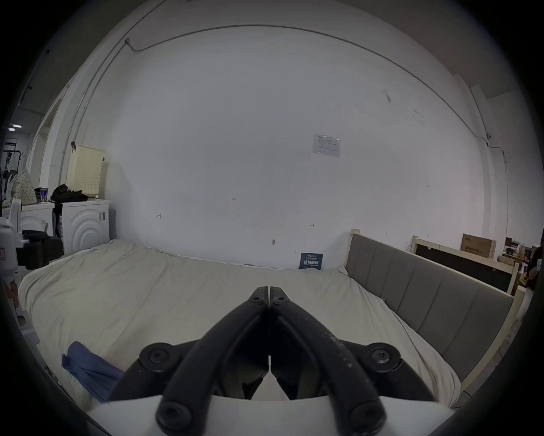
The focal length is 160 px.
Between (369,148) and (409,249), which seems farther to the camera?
(409,249)

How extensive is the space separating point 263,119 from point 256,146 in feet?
0.79

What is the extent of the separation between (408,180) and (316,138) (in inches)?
40.28

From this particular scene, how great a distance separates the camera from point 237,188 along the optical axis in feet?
3.75

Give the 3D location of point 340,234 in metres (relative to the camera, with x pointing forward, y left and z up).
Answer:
(1.202, -0.547, -0.123)

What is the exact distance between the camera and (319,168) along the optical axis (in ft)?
3.79

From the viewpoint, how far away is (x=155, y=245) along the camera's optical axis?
3.783ft

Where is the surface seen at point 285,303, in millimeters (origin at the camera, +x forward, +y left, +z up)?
(84, -7, -49)

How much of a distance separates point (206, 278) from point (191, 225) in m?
0.51

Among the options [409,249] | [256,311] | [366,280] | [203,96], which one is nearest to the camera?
[256,311]

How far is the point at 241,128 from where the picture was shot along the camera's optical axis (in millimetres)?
1103

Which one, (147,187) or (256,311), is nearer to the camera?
(256,311)

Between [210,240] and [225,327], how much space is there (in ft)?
3.94

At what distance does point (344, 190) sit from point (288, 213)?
0.49 m

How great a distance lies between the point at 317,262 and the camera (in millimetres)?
1211

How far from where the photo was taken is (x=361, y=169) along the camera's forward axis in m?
1.17

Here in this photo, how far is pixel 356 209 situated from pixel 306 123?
31.52 inches

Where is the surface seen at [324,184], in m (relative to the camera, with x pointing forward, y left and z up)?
(1.167, -0.401, 0.257)

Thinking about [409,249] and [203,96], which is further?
[409,249]

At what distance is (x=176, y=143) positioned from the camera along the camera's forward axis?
1088mm

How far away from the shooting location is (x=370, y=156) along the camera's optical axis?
3.797 ft

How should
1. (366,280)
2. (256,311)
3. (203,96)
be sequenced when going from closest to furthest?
1. (256,311)
2. (366,280)
3. (203,96)

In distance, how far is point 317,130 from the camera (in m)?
1.13
